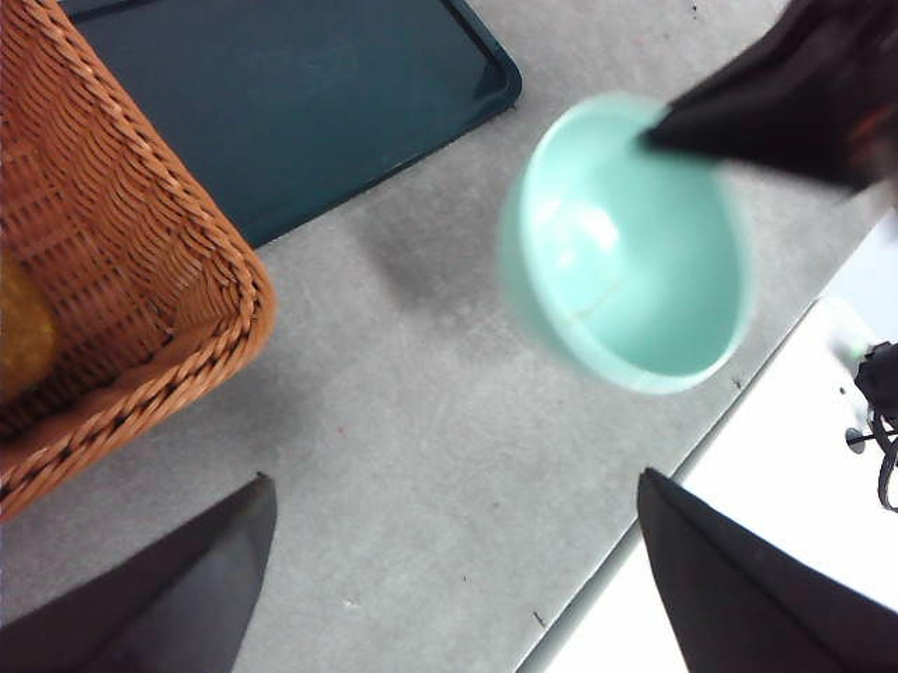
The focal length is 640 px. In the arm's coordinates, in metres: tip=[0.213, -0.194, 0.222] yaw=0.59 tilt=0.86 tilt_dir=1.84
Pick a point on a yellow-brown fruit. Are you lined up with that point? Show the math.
Yellow-brown fruit: at (21, 338)
Where the gripper would land if lowered straight down: (313, 581)
Gap right in the image ≈ -0.124 m
Gap up in the image ≈ 0.078 m
Image right, in the arm's axes = (cos(yaw), sin(yaw)) = (cos(0.59), sin(0.59)) = (0.831, 0.556)
Image up, in the arm's axes = (-sin(yaw), cos(yaw)) = (-0.556, 0.831)
Move = gap right · image right + gap up · image up = -0.124 · (0.831, 0.556) + 0.078 · (-0.556, 0.831) = (-0.146, -0.004) m
Goal = tip + move = (0.213, -0.194) + (-0.146, -0.004) = (0.067, -0.198) m
Length of the move = √((-0.146)² + (-0.004)²) = 0.146 m
Lined up (within 0.02 m)? 0.146 ≥ 0.02, so no
